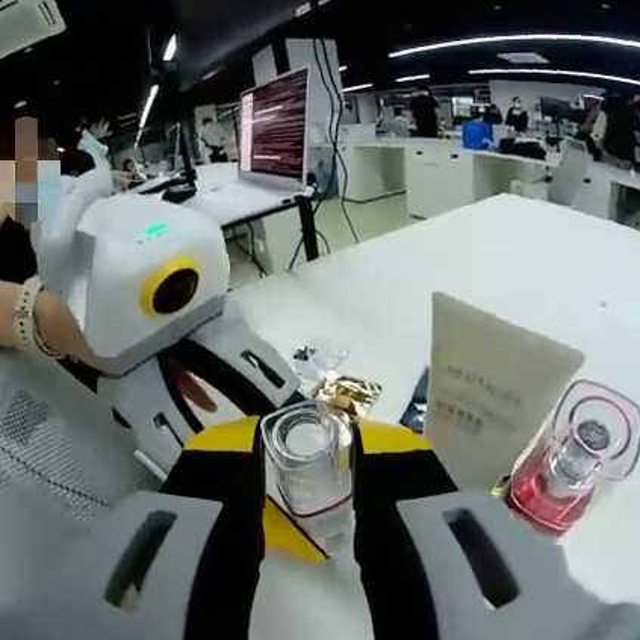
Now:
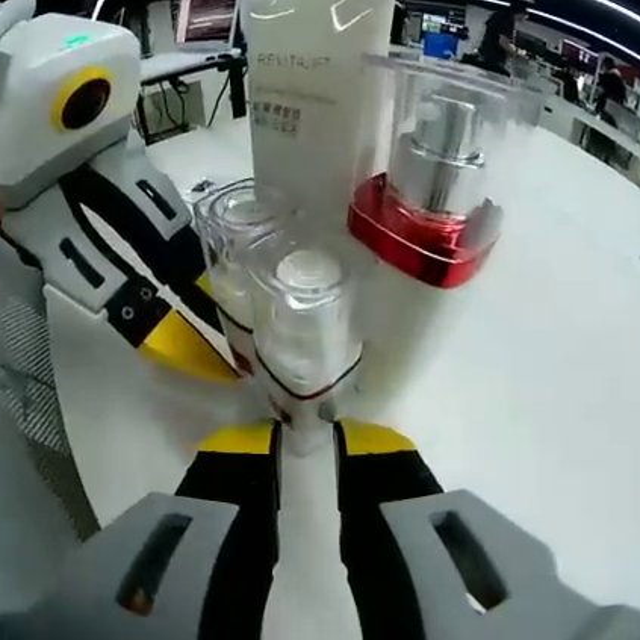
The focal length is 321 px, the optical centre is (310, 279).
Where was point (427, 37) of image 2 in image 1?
[462, 125]
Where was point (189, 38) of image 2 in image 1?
[255, 169]
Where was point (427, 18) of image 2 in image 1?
[456, 102]
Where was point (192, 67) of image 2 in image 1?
[269, 210]
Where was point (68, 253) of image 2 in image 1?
moved
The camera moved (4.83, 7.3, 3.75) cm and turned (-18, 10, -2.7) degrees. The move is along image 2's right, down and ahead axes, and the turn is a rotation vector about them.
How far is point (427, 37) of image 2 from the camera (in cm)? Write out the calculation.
In image 1: (462, 125)
Lens distortion: too large to triangulate
Estimated depth ~ 193.9 cm
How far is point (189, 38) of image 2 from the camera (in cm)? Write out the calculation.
In image 1: (255, 169)
Lens distortion: too large to triangulate
Estimated depth ~ 54.0 cm
